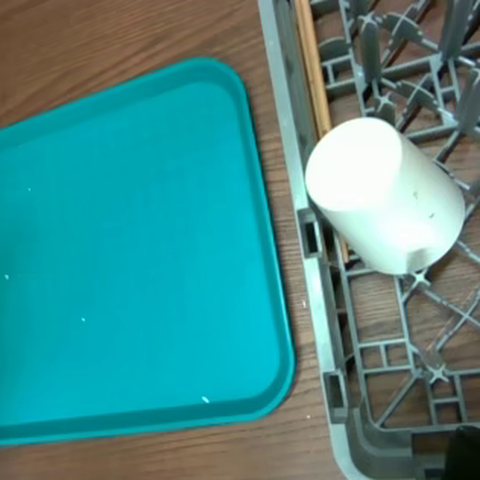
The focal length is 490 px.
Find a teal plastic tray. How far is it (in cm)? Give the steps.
Location: (93, 316)
Opposite edges: (53, 109), (109, 434)
Size in the image = sqrt((109 - 53)**2 + (434 - 109)**2) = 330 px
Real size ~ 30.3 cm
Distance from the camera = focal length * real size / size in the image = 490 * 30.3 / 330 = 45.0 cm
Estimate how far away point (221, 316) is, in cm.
40.7
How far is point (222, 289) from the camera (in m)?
0.408
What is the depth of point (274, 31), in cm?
30.3
